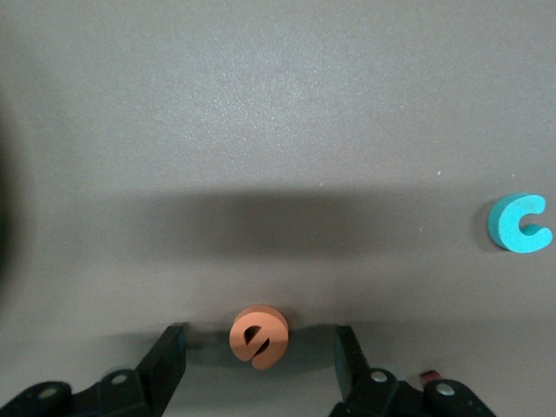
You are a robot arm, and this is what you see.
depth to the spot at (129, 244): 15 cm
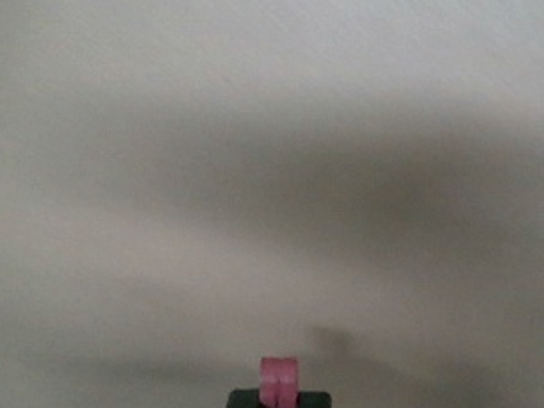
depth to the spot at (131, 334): 20 cm
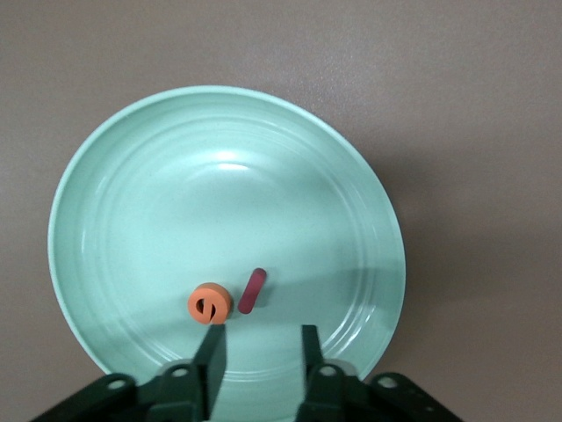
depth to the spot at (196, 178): 19 cm
